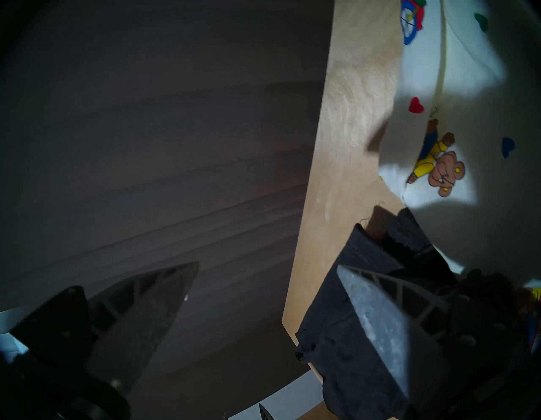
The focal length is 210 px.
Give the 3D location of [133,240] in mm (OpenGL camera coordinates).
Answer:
(-524, -122, -757)

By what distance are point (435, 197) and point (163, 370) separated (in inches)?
89.93

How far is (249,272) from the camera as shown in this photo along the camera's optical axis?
1256mm

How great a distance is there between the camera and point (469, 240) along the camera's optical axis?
9.3 centimetres

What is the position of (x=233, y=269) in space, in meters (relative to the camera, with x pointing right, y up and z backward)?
(-0.193, -0.344, -1.163)

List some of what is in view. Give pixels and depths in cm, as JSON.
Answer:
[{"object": "teddy-bear pants", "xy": [439, 146], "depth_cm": 10.9}, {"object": "black pants", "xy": [328, 351], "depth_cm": 35.3}]

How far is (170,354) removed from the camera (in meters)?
1.423

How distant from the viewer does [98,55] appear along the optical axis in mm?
401

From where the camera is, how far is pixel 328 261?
298mm

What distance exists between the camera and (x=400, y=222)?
16.2 cm

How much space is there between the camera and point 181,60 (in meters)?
0.518

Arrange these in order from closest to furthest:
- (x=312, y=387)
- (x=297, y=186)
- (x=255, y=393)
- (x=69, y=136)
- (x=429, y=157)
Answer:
1. (x=429, y=157)
2. (x=69, y=136)
3. (x=297, y=186)
4. (x=312, y=387)
5. (x=255, y=393)

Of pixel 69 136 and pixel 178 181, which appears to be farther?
pixel 178 181

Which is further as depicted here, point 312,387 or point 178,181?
point 312,387

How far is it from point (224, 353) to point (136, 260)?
1596mm

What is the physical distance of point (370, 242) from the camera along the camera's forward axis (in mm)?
179

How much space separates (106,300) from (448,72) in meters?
0.180

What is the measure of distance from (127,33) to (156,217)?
59.6 centimetres
